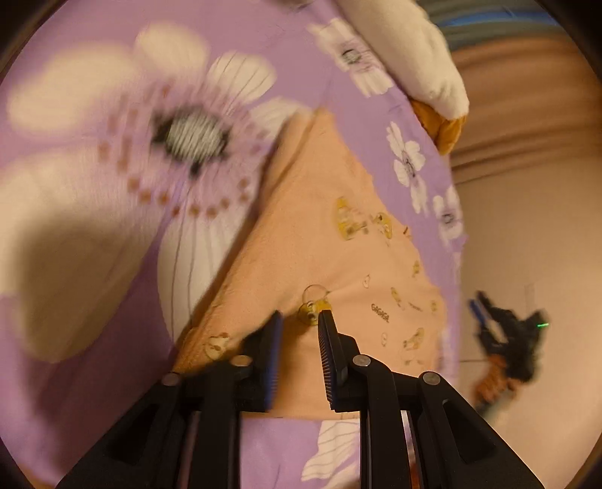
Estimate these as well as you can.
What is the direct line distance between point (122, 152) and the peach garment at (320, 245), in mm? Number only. 139
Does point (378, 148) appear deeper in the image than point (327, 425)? yep
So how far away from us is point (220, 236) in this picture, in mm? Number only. 124
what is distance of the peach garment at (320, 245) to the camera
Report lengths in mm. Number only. 162
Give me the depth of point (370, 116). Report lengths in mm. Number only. 386
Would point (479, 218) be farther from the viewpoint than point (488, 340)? yep
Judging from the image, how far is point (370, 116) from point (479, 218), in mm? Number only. 1468
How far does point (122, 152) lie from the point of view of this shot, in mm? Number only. 87
